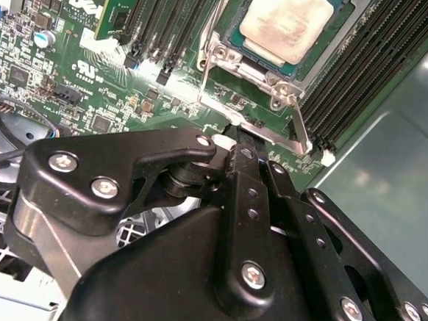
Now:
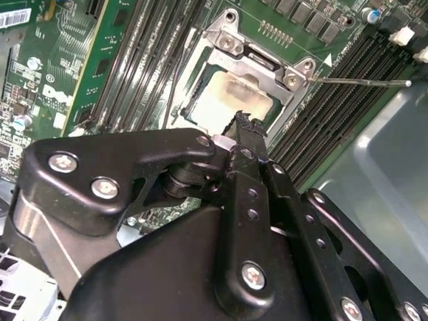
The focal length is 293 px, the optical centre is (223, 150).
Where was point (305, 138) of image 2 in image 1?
[363, 60]
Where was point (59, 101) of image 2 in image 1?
[88, 12]
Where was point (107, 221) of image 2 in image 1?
on the gripper
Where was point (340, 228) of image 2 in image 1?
on the gripper
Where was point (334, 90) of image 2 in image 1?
out of view
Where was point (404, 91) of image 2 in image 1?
out of view
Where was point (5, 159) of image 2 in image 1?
[23, 88]
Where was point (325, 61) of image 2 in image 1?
out of view
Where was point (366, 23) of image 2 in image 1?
out of view
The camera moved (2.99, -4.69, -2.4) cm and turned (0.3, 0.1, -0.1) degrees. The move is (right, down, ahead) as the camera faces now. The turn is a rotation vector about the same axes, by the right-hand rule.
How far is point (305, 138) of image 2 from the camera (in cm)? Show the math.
Match in image 1: (363, 60)
Lens distortion: small
With the camera's turn undone = (363, 60) rotated by (-0.3, -0.1, 0.1) degrees = (362, 62)
Parallax in y = 62 - 138 = -76 px
Pixels from centre = 62 - 150 = -88 px
Depth = (focal length · move down - pixels from centre · move ahead) / parallax = (293 · (-4.69) - (-88) · (-2.4)) / (-76) = (-1374.17 - 211.2) / (-76) = -1585.37 / (-76) = 20.9 cm
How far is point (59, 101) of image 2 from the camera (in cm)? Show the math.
Match in image 1: (88, 12)
Lens distortion: small
With the camera's turn undone = (88, 12) rotated by (-0.3, -0.1, 0.1) degrees = (88, 14)
Parallax in y = 14 - 101 = -87 px
Pixels from centre = 14 - 150 = -136 px
Depth = (focal length · move down - pixels from centre · move ahead) / parallax = (293 · (-4.69) - (-136) · (-2.4)) / (-87) = (-1374.17 - 326.4) / (-87) = -1700.57 / (-87) = 19.5 cm
